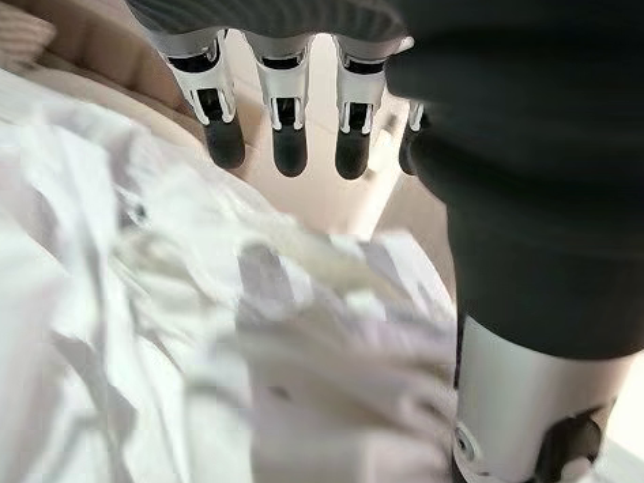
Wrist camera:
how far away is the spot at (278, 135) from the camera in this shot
It's roughly 159 millimetres from the lens.
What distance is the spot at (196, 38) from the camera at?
The camera is 101 millimetres from the spot at (196, 38).
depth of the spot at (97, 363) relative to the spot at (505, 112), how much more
Roughly 109 millimetres farther from the camera.
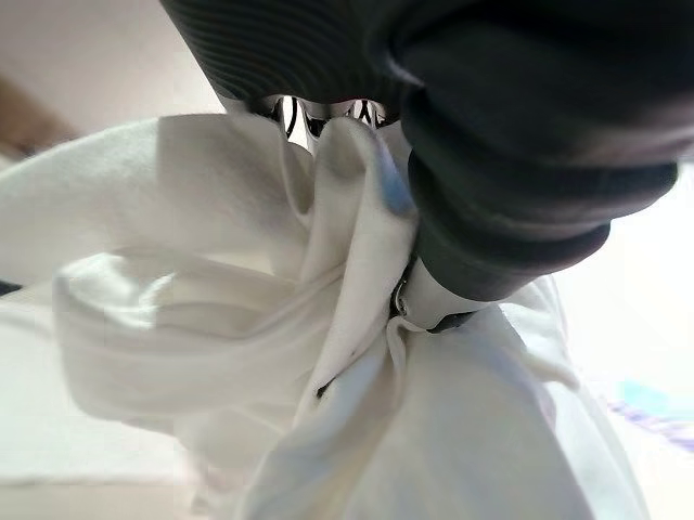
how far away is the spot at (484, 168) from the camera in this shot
It's roughly 61 millimetres from the lens.
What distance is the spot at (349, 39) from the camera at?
The camera is 70 millimetres from the spot at (349, 39).
